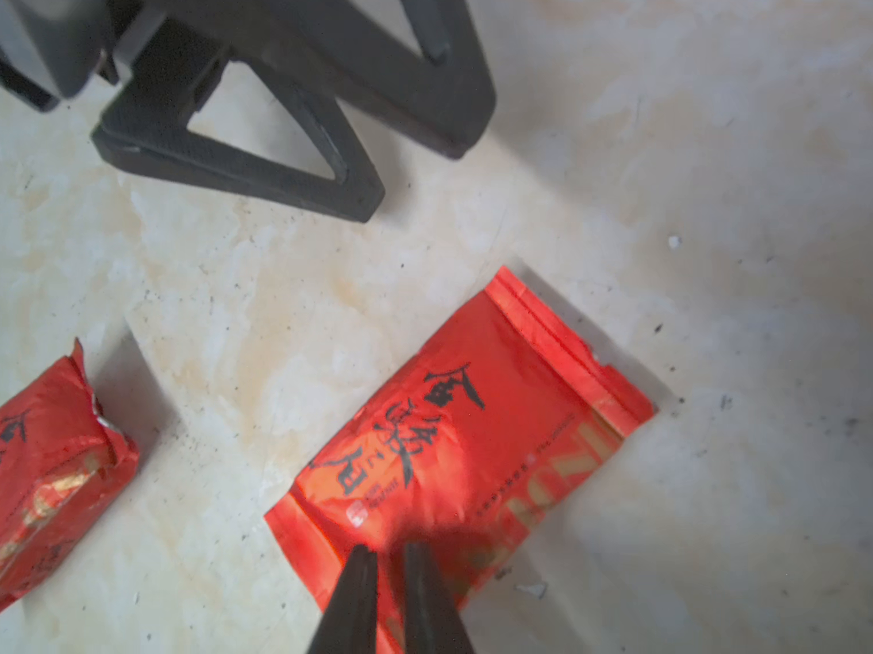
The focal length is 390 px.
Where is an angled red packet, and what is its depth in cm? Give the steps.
Pixel: (496, 420)
Opposite edges: (316, 601), (579, 338)
Size in pixels = √((579 - 316)² + (601 - 338)²) = 372 px
Actual size ≈ 9.2 cm
Distance = focal length · actual size / size in pixels = 390 · 9.2 / 372 = 9.6 cm
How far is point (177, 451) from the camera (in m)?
0.149
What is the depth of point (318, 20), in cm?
5.7
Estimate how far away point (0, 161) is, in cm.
22.3
